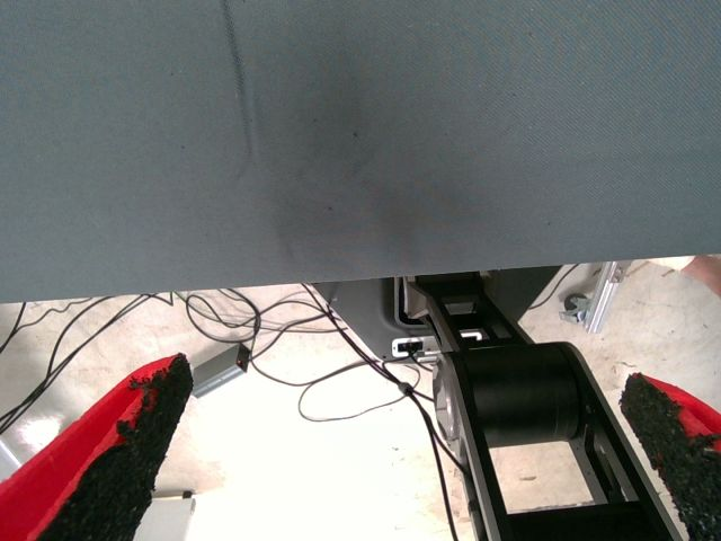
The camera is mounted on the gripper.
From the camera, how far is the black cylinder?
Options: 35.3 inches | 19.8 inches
19.8 inches

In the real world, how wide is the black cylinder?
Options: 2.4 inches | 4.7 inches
4.7 inches

